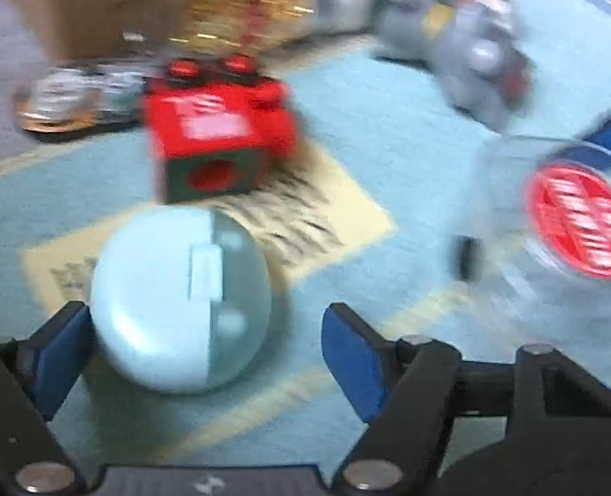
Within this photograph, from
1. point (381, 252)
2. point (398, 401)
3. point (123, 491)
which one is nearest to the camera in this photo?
point (123, 491)

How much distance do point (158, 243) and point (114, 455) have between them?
5.9cm

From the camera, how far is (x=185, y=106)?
17.9 centimetres

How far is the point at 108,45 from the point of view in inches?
8.76

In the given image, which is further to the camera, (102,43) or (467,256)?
(102,43)

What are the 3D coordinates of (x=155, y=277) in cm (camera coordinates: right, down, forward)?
(-3.9, 0.8, 14.1)

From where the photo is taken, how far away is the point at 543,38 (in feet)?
1.004

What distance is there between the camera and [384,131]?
9.03 inches

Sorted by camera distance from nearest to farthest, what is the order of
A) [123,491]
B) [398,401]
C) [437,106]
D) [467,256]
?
[123,491] → [398,401] → [467,256] → [437,106]

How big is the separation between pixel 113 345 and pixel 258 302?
0.040 meters

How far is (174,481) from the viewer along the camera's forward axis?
0.190 ft

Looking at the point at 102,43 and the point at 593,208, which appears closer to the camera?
the point at 593,208

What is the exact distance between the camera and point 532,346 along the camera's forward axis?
108 millimetres

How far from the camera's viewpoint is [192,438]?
5.61 inches

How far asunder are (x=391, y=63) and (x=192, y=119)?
126mm

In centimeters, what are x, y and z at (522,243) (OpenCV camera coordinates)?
(6.4, 0.0, 15.4)

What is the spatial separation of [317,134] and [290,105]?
0.020 m

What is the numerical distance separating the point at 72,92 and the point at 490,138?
0.180 metres

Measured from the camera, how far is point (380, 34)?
24.7 cm

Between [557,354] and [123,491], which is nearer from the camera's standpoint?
[123,491]

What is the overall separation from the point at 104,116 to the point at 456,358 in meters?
0.162

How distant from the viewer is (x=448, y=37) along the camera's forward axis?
227mm

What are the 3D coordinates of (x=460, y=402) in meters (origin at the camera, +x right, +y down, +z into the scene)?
(0.031, 0.031, 0.104)
